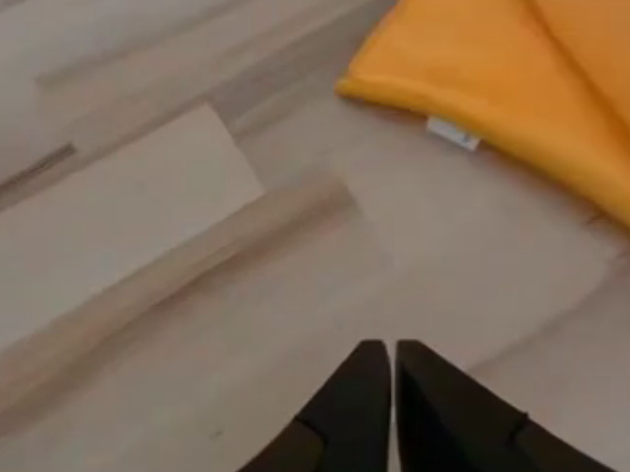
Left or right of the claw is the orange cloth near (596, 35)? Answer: right
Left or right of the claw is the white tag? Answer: right
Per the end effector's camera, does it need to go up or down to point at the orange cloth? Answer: up
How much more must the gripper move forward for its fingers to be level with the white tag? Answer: around 5.6 inches
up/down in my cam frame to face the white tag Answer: up
